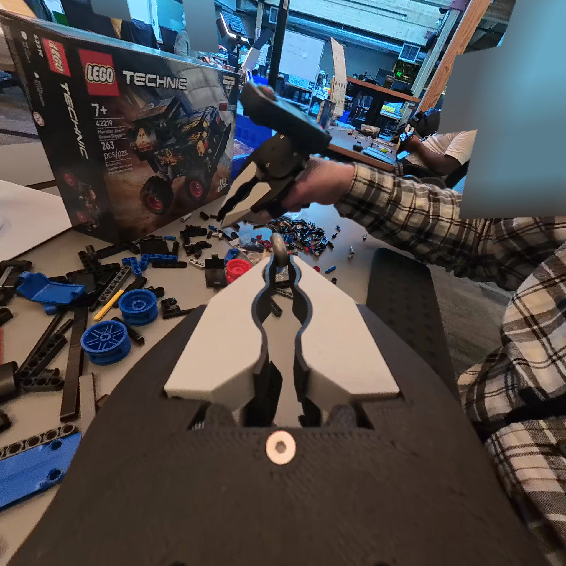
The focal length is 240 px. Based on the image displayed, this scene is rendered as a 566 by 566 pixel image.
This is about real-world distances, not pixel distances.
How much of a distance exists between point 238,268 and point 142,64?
0.224 m

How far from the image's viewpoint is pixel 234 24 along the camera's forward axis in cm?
237.2

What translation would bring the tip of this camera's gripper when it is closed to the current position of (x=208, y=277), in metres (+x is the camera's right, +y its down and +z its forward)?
(-0.091, 0.009, 0.138)

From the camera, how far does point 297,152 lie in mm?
305

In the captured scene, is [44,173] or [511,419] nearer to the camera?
[511,419]

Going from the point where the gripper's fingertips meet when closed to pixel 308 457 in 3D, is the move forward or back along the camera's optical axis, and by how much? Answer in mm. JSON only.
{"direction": "back", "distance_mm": 104}

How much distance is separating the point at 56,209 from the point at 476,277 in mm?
649

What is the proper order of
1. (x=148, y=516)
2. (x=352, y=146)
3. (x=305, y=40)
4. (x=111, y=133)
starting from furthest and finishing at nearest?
(x=305, y=40)
(x=352, y=146)
(x=111, y=133)
(x=148, y=516)

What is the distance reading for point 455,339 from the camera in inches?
57.14

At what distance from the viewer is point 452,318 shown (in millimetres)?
1611

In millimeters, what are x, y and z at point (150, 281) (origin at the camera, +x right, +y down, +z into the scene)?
(-150, -2, 269)

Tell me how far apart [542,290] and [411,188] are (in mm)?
202

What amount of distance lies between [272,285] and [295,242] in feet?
0.944

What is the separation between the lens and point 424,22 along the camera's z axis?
470.1cm

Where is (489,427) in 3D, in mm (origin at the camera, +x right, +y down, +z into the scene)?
(190, 134, 219)

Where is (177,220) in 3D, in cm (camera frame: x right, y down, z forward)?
(-16.5, -9.8, 37.2)

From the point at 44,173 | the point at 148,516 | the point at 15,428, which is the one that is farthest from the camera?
the point at 44,173

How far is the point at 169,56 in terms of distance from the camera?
0.876 ft

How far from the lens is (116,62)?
21.3 cm

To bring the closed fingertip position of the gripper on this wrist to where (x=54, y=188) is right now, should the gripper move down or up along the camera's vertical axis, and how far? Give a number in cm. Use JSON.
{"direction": "up", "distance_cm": 12.8}

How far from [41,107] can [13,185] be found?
197 mm

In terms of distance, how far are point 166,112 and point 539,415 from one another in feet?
1.533

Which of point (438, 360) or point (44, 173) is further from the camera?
point (44, 173)

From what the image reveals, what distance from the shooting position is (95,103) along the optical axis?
0.211m

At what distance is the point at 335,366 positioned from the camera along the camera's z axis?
0.231 ft

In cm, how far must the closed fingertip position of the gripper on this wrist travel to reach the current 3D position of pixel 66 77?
23.8

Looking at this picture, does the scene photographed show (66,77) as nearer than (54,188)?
Yes
